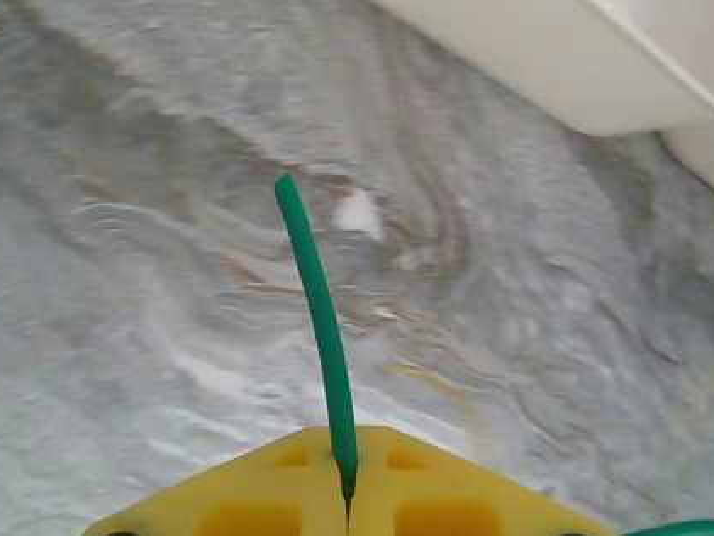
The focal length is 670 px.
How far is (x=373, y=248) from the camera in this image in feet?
0.811

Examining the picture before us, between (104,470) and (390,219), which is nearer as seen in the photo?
(104,470)

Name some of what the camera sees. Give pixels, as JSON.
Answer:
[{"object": "single green cable", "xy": [314, 309]}]

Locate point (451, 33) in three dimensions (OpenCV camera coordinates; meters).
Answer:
(0.036, -0.089, 0.248)

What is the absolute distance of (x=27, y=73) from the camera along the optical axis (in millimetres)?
176

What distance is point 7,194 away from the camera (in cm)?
17.2

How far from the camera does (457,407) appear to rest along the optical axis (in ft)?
0.880

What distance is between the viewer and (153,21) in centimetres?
19.9

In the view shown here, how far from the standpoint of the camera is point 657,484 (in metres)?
0.351

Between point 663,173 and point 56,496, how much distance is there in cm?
34.4

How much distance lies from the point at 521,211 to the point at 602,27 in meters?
0.097

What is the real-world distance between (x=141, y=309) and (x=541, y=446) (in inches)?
7.44

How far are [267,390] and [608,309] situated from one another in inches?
7.67

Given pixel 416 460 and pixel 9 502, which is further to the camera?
pixel 9 502

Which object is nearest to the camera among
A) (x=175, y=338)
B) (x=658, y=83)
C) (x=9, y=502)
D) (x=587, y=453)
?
(x=9, y=502)

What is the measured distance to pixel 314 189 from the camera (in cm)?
23.2

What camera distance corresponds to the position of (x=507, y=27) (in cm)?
23.6

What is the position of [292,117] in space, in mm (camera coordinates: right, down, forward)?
(-22, -52, 228)
